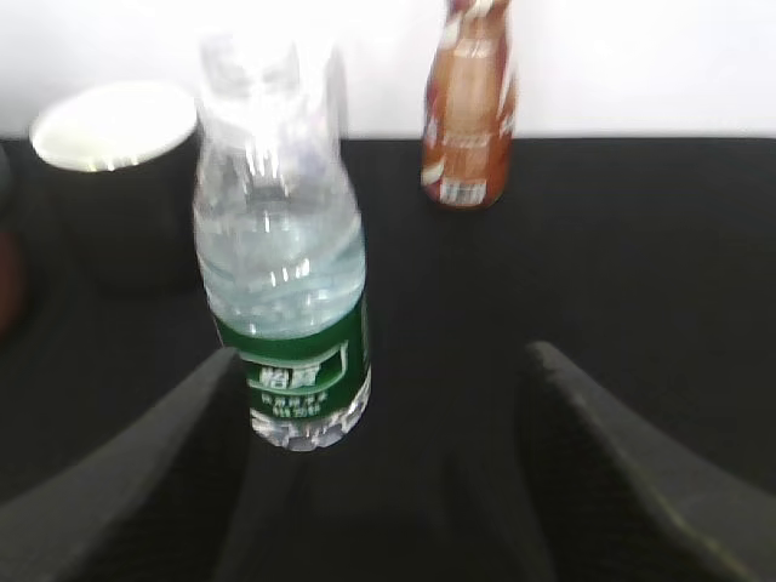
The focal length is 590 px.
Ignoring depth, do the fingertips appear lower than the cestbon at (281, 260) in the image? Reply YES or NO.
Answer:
YES.
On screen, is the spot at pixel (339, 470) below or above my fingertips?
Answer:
Below.
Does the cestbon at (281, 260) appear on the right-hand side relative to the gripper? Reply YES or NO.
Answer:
NO.
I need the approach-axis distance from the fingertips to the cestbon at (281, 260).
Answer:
52 millimetres.
